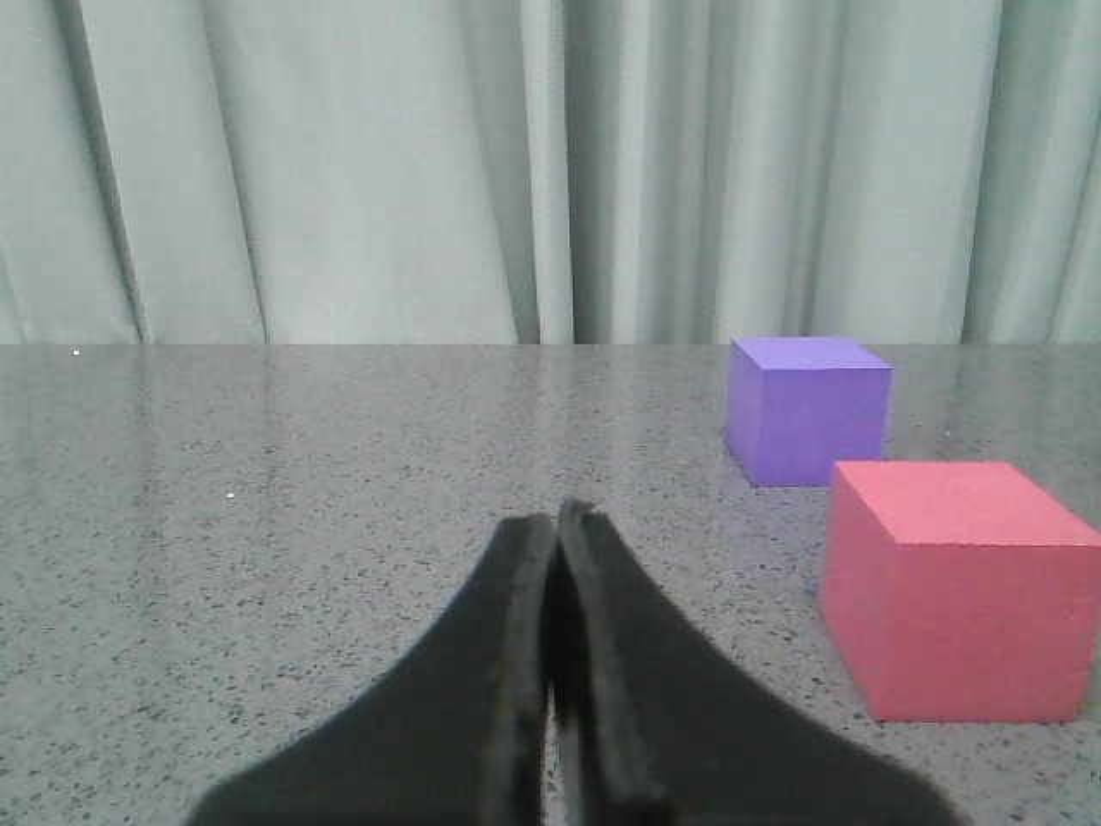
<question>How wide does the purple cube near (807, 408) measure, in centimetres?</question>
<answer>7.8 cm</answer>
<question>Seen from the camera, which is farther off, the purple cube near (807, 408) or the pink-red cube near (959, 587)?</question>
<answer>The purple cube</answer>
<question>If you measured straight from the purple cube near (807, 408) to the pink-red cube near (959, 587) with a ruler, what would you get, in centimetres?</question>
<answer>16.6 cm</answer>
